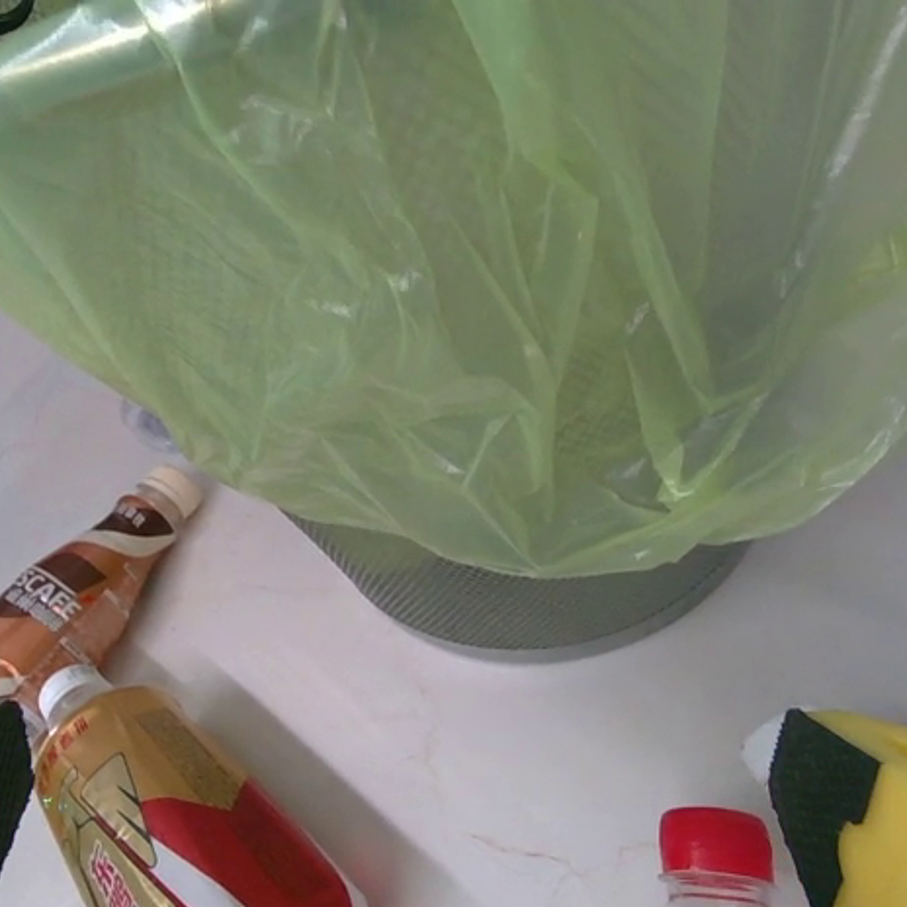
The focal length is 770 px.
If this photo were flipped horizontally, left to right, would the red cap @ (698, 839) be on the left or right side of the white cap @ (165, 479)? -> left
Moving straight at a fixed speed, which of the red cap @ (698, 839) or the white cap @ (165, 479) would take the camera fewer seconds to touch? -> the red cap
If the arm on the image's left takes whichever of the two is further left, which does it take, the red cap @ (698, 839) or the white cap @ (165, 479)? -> the white cap
